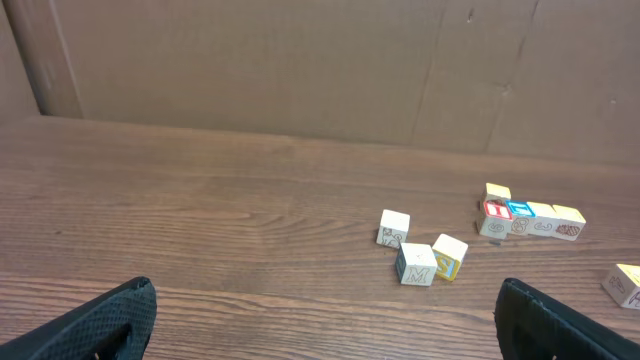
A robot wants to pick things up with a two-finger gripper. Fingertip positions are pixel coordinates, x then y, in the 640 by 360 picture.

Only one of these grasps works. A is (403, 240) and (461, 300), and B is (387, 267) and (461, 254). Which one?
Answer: B

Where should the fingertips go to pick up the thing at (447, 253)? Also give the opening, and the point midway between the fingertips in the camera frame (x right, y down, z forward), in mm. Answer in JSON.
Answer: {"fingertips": [[388, 257], [468, 276]], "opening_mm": 80, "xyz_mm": [109, 88, 332]}

